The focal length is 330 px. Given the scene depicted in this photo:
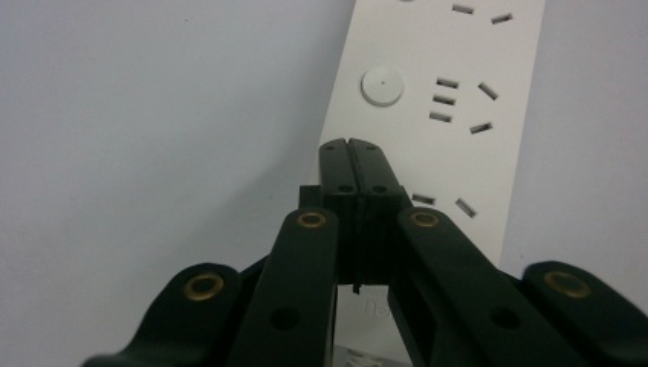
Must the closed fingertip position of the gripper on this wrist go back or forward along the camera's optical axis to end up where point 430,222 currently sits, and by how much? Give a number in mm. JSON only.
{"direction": "back", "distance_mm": 32}

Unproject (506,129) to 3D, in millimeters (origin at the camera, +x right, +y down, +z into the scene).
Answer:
(63, -19, 114)

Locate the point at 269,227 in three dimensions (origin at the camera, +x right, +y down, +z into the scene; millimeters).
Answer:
(-23, 18, 141)

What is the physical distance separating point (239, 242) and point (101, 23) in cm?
12.6

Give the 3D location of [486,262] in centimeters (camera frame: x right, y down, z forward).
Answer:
(3.1, 1.5, 6.3)

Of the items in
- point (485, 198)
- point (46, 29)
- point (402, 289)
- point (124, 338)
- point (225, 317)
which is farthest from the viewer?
point (46, 29)

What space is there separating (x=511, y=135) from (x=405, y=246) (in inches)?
2.73

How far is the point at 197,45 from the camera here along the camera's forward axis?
0.155 meters

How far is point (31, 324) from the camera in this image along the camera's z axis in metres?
0.137

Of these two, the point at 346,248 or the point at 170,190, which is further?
the point at 170,190

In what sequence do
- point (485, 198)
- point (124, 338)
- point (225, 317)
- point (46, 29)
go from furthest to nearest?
point (46, 29), point (124, 338), point (485, 198), point (225, 317)

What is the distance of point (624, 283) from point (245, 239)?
0.156 metres

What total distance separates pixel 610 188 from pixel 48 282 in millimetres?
242

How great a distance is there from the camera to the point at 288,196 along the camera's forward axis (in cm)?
14.3

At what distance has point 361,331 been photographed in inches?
3.66

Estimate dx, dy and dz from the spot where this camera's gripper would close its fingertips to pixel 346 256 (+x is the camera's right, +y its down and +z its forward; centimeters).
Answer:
(0.1, 2.3, -2.4)

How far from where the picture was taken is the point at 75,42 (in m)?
0.158

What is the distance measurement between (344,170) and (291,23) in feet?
0.330

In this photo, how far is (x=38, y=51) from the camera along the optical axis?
0.157 metres

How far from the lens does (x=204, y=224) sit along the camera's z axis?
14.2 centimetres

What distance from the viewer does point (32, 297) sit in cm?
13.9

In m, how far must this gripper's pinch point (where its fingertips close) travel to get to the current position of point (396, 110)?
0.030

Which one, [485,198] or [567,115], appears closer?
[485,198]

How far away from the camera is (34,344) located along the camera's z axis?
0.136 metres

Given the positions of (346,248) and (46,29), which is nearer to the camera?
(346,248)

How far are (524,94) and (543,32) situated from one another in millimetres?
60

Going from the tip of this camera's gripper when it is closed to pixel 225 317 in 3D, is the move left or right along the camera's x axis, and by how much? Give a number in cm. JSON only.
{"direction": "left", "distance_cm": 2.1}
